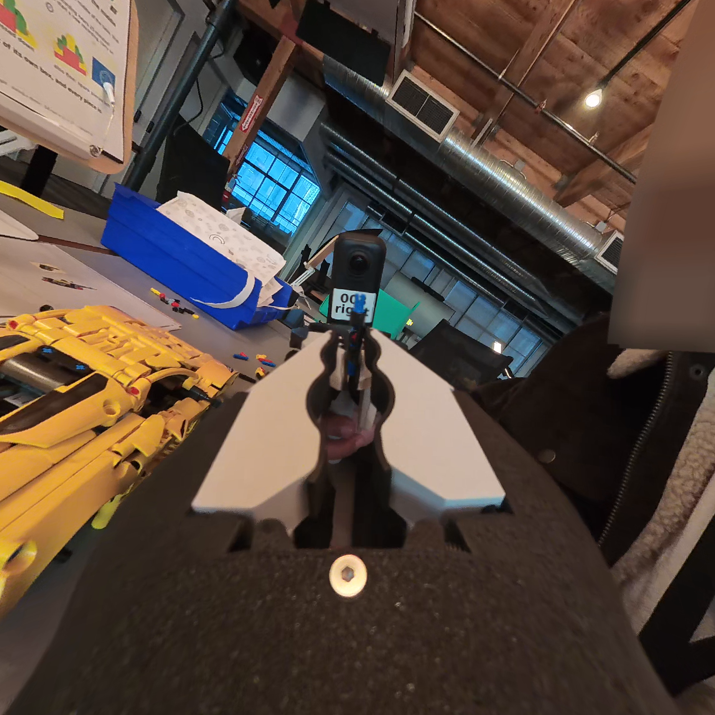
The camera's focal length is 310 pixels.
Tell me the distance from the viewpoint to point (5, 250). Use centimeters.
32.3 cm

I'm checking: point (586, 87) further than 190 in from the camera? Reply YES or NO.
NO

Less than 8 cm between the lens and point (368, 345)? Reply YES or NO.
NO

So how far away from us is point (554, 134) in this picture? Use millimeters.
3277 mm

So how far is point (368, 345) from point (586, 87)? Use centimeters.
399.0 cm

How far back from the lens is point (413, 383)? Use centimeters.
9.9 cm

